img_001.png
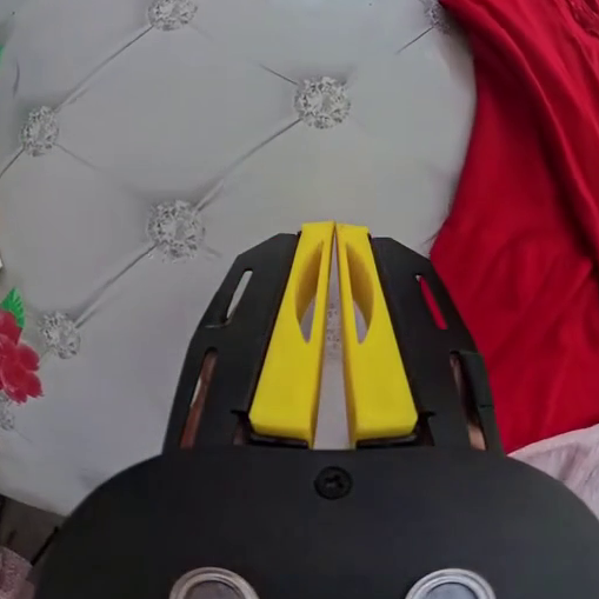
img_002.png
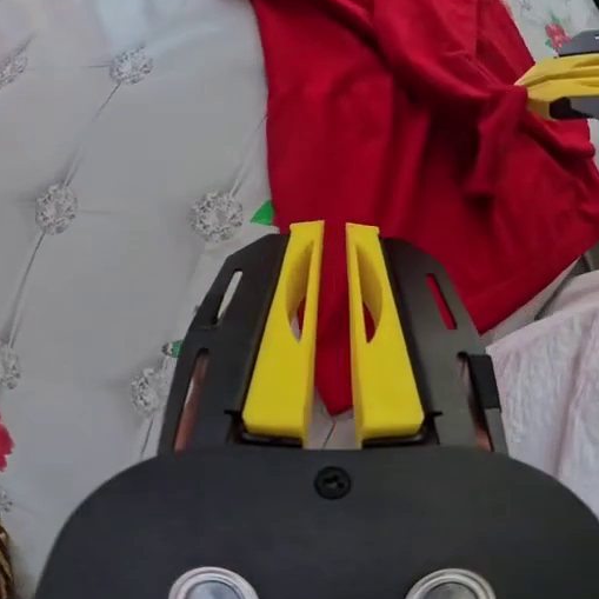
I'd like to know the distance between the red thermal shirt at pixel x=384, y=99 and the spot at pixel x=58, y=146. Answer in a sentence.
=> It's about 27.5 cm.
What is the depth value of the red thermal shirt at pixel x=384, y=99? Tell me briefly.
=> 23.8 cm from the camera.
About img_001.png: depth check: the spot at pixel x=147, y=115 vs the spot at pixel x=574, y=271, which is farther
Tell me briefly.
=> The spot at pixel x=574, y=271, by depth.
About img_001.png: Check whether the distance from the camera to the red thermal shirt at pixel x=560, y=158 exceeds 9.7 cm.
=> yes
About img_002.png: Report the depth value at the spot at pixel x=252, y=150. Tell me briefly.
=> 23.4 cm from the camera.
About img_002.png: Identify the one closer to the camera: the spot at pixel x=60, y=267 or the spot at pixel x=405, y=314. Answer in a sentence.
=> The spot at pixel x=405, y=314 sits closer.
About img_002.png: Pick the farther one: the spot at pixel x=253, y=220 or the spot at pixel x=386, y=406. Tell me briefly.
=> The spot at pixel x=253, y=220, by depth.
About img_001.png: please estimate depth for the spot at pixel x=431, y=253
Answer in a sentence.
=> The camera is 22.5 cm from the spot at pixel x=431, y=253.
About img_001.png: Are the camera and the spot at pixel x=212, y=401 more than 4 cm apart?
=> yes
